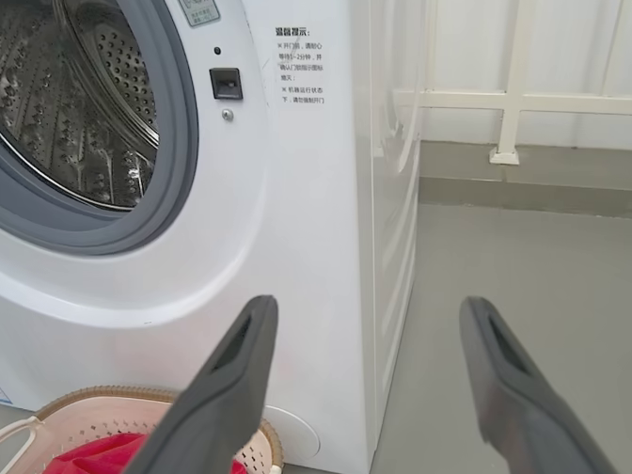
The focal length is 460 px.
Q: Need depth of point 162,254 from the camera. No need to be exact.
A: 0.44 m
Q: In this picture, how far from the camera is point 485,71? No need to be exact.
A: 1.07 m
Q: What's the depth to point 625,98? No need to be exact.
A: 0.99 m
